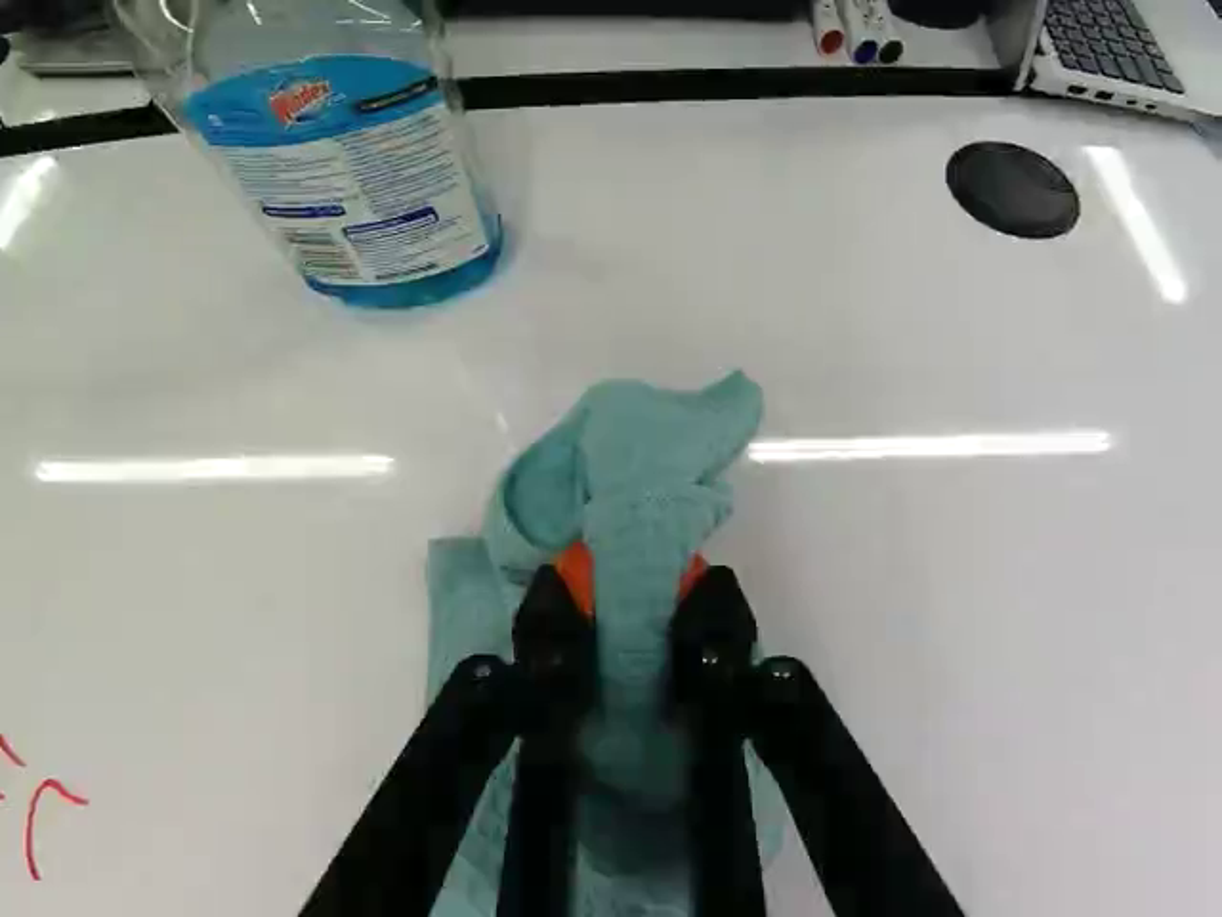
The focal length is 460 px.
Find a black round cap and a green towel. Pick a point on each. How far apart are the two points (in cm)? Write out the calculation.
Black round cap: pixel (1011, 190), depth ≈ 29.8 cm
Green towel: pixel (650, 478), depth ≈ 15.3 cm
Difference in the image plane ≈ 31.4 cm
Depth difference = 29.8 − 15.3 = 14.5 cm
Distance = √(difference in the image plane² + depth difference²) = √(31.4² + 14.5²) = 34.6 cm
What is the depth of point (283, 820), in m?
0.173
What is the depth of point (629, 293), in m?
0.266
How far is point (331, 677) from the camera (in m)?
0.192
